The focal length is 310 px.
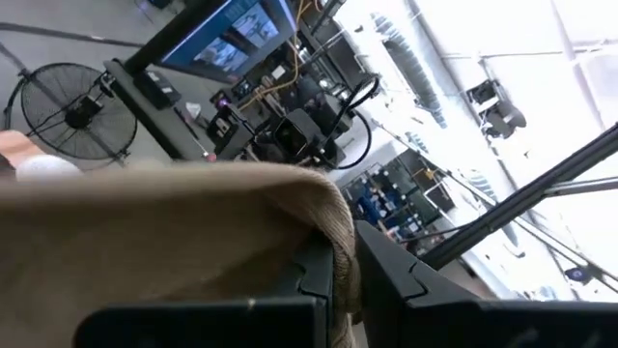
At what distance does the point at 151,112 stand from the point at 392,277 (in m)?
1.052

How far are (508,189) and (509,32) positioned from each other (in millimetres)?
2366

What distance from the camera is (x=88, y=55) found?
2931 mm

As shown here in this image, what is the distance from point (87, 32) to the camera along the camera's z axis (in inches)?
124.08

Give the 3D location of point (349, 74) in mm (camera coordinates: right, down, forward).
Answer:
(610, -1664, 5083)

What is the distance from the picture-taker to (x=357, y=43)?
197.88 inches

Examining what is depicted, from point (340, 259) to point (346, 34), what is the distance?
18.108 feet

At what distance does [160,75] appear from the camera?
102.8cm

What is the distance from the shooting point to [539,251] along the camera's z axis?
15.148 feet

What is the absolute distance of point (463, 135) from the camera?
458.7 centimetres

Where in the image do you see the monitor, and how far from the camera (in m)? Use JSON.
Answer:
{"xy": [229, 36], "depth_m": 1.052}

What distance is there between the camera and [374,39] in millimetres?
4850

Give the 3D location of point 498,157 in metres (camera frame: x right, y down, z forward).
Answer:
(2.661, -0.287, 4.416)

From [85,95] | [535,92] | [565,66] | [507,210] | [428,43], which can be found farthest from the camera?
[428,43]

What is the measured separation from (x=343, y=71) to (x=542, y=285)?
14.582 feet

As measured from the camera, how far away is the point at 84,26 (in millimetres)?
3187

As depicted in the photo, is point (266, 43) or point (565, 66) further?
point (565, 66)

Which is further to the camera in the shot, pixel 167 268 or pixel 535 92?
pixel 535 92
